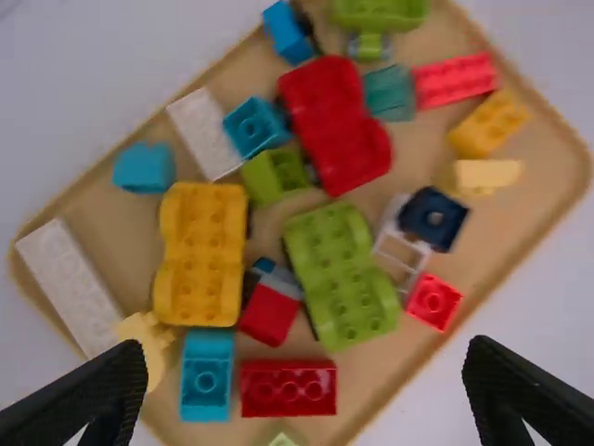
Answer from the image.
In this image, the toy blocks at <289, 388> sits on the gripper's left.
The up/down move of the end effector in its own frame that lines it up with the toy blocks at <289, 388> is 13.5 centimetres down.
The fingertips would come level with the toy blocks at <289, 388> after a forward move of 10.2 centimetres.
